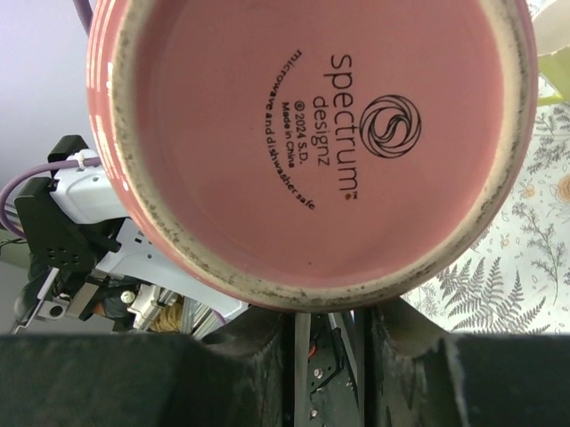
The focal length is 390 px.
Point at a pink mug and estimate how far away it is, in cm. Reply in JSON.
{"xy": [313, 124], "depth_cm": 6.9}
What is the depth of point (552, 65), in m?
0.383
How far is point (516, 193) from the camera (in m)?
0.464
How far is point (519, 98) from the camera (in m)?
0.070
